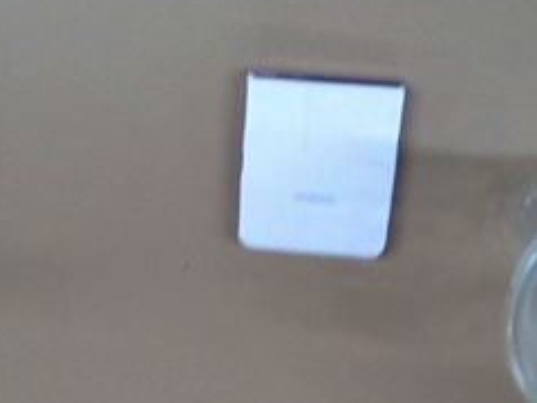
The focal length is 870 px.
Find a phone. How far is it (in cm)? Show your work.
Location: (323, 166)
Edges: (313, 254), (327, 76)
Apparent size = √((327 − 313)² + (254 − 76)²) = 179 px
Real size ≈ 8.8 cm
Distance = focal length × real size ÷ apparent size = 870 × 8.8 ÷ 179 = 42.8 cm
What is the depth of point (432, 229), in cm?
43.9
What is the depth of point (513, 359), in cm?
30.9
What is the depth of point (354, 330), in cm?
46.6
